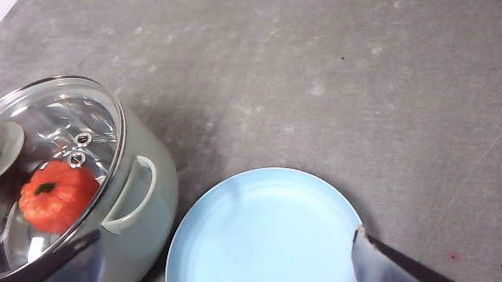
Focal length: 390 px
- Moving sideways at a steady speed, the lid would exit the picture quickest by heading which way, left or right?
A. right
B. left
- B.
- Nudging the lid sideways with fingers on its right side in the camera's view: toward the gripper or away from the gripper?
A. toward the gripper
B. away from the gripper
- B.
